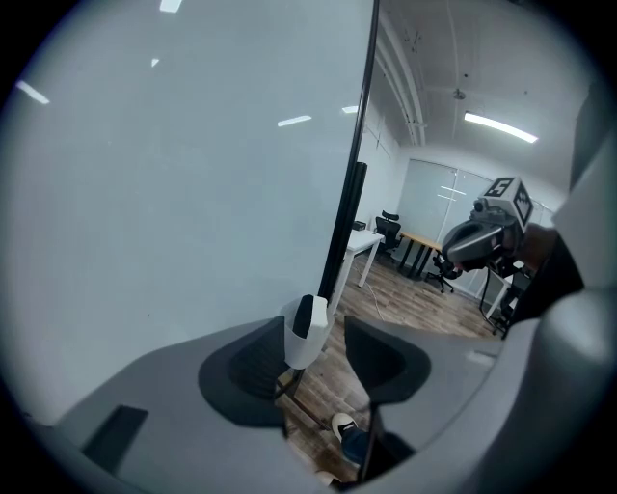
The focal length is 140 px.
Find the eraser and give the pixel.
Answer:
[302,315]

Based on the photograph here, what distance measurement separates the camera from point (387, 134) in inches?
80.67

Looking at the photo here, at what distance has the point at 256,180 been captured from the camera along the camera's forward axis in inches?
4.23

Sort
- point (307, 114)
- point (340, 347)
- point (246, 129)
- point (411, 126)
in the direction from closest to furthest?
1. point (246, 129)
2. point (307, 114)
3. point (340, 347)
4. point (411, 126)

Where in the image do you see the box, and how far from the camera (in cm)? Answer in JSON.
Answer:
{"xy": [298, 343], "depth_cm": 17.1}

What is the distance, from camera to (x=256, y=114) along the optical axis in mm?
83

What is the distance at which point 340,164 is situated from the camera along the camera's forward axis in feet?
0.589

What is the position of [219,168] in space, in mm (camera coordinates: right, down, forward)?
(-62, -52, 83)

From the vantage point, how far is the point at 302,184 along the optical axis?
14.5 centimetres

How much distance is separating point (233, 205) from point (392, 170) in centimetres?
346.4

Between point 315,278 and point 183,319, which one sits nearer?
point 183,319

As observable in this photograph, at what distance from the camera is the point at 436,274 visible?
248.6 cm

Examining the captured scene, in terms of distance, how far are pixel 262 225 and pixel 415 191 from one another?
11.446 ft

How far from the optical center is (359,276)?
87.14 inches

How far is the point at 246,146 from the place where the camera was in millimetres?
89

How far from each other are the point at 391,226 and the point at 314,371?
2607 millimetres

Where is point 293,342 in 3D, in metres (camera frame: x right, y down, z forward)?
(-0.023, 0.131, 0.175)

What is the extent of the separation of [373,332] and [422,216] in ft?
11.486

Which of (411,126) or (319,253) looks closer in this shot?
(319,253)
